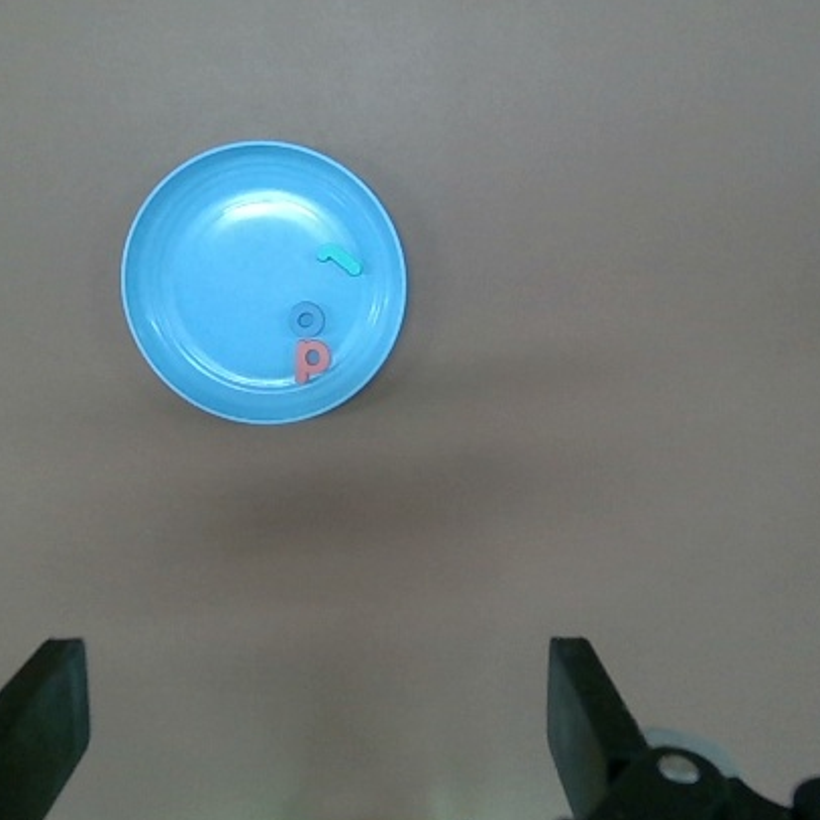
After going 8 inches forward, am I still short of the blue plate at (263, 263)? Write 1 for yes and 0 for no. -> 1
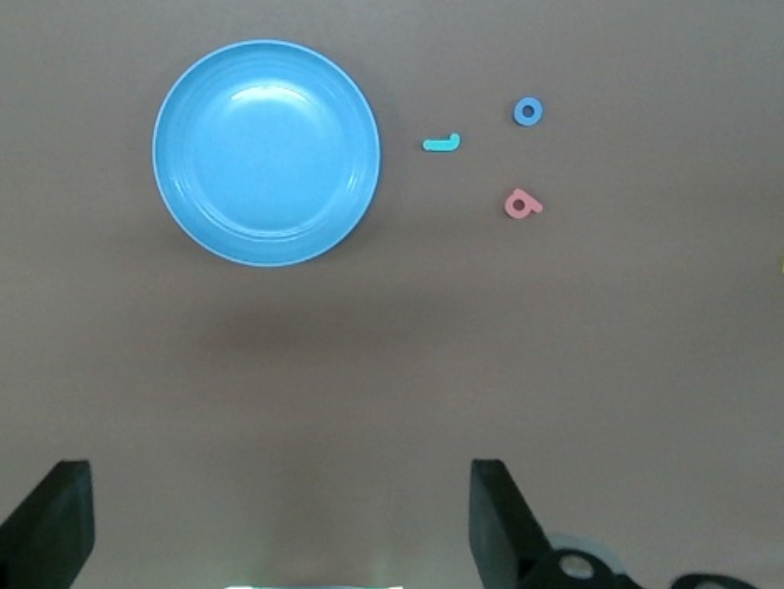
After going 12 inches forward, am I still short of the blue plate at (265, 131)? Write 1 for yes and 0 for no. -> 1
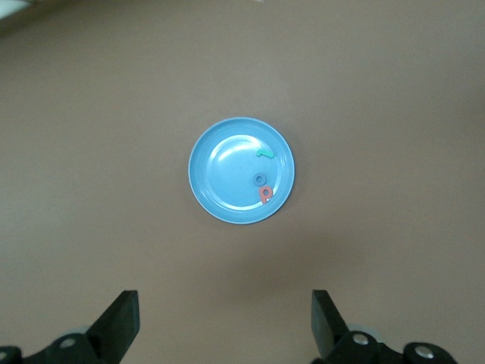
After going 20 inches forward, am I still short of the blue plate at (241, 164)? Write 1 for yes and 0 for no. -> 0
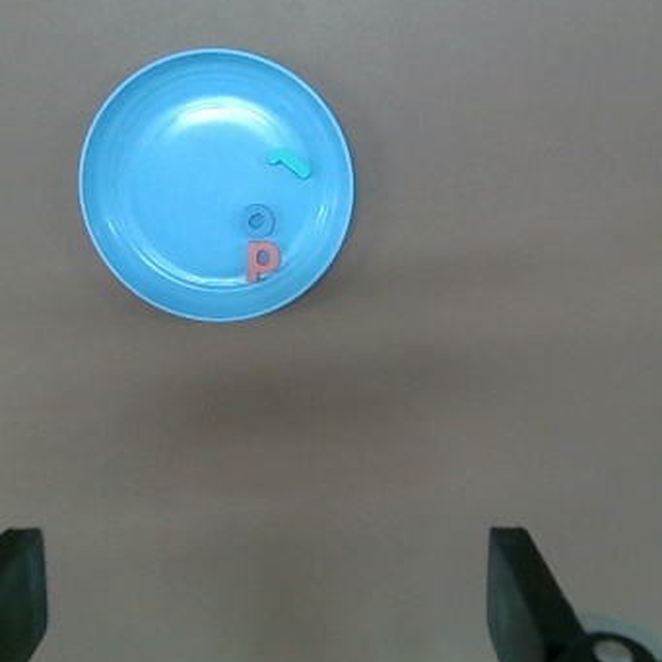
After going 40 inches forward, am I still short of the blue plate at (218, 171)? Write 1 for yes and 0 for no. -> 0
